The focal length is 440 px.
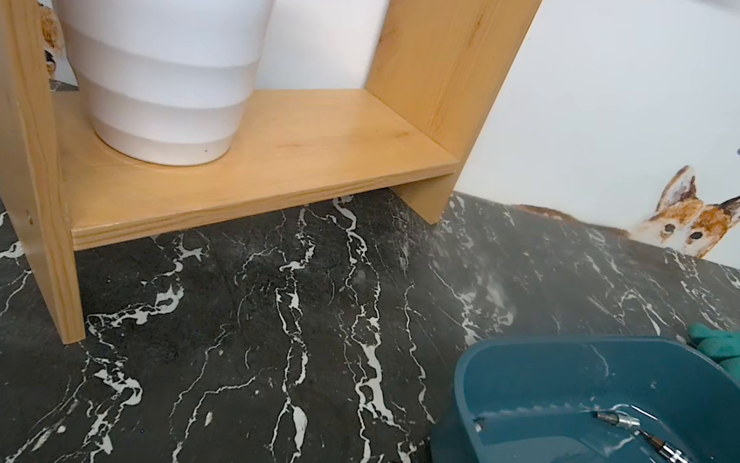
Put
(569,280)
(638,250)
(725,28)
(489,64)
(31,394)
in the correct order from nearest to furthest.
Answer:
(31,394), (489,64), (569,280), (725,28), (638,250)

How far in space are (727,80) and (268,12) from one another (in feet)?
1.83

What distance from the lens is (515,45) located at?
0.40m

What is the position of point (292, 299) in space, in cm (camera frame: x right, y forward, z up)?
(-6.1, 33.9, -5.1)

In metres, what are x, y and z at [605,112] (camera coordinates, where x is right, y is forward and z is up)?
(0.283, 0.568, 0.130)

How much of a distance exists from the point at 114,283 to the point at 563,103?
0.51m

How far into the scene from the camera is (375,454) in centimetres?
26.0

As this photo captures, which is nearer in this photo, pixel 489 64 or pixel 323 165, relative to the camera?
pixel 323 165

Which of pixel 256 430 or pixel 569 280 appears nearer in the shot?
pixel 256 430

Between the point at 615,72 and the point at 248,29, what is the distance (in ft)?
1.49

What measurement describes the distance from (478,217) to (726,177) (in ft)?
1.19

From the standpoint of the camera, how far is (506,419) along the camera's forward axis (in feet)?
1.01

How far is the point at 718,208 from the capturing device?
65.5 centimetres

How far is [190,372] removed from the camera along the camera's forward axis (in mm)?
263

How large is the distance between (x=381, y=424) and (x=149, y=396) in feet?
0.47

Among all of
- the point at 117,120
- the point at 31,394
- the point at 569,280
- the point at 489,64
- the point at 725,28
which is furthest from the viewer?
the point at 725,28

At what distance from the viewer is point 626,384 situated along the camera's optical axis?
1.137 ft

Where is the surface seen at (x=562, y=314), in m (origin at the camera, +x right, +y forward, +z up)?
(0.189, 0.441, -0.079)

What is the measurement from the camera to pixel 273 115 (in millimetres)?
412

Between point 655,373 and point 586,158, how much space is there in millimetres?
323

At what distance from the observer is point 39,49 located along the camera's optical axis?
17.1 cm

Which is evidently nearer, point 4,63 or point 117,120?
point 4,63

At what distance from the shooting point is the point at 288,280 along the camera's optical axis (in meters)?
0.35
